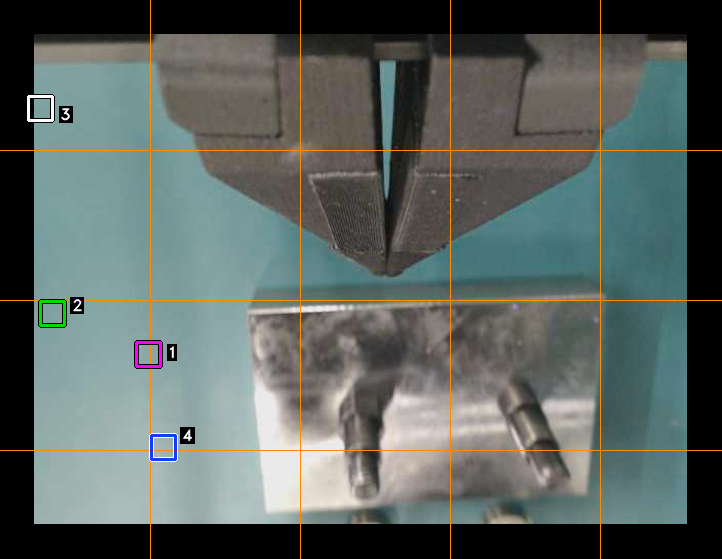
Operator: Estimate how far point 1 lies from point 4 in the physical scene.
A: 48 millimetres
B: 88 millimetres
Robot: A
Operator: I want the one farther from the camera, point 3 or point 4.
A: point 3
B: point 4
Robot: B
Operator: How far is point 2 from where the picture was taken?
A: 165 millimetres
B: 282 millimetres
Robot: B
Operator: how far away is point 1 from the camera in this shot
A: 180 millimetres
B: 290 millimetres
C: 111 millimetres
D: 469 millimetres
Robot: B
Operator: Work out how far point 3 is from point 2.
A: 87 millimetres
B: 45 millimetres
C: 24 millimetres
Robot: A
